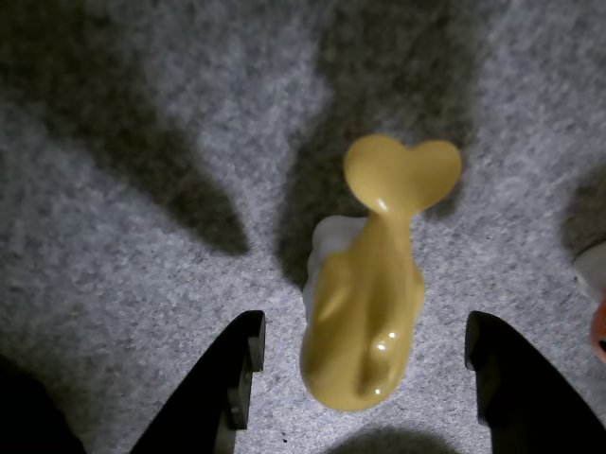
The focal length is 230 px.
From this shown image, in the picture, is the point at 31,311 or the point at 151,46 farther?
the point at 31,311

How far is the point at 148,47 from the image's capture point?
0.083 metres

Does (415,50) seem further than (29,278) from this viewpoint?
No

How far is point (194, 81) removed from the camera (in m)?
0.087

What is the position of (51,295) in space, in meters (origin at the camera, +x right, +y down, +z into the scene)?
(-0.134, 0.038, 0.126)

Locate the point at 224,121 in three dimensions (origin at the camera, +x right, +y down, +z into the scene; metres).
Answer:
(-0.028, -0.042, 0.093)

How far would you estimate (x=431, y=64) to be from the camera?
0.085m

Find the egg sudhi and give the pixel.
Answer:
(370,284)

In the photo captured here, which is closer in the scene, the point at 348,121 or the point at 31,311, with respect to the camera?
the point at 348,121

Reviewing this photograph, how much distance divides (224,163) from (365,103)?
6.2cm

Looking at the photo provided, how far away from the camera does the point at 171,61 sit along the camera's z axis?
85 millimetres

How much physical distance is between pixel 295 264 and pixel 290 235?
0.017 meters

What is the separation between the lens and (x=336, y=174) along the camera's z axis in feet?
0.327

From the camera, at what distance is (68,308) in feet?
0.425

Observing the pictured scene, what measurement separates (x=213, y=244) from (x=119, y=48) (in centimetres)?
8.3

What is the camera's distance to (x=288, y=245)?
0.375ft

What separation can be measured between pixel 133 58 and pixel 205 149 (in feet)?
0.128

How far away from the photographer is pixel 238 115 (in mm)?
92
